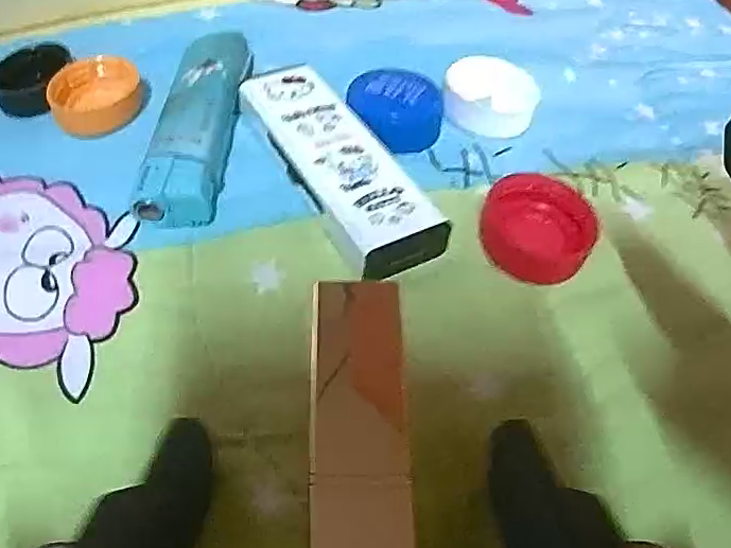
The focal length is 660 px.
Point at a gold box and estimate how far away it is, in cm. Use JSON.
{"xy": [361, 423], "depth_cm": 11.5}
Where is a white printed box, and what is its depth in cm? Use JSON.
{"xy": [344, 168], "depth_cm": 16.9}
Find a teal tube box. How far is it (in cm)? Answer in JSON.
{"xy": [197, 130], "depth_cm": 17.5}
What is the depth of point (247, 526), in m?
0.116
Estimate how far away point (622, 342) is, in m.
0.149
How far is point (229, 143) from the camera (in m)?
0.188
